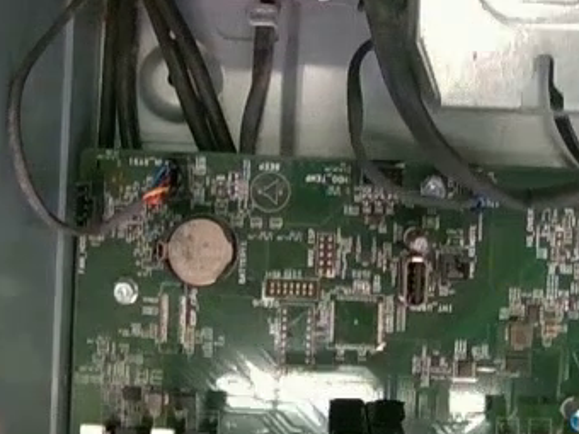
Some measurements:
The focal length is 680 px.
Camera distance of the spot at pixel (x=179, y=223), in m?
about 0.209 m
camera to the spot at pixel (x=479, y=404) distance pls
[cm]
about 21.1 cm
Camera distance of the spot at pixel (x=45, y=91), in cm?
about 19.2 cm
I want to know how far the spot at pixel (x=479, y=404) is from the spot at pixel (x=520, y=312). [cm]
about 3.1 cm
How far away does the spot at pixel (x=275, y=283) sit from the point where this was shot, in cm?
about 21.3 cm
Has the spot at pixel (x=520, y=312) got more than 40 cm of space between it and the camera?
no
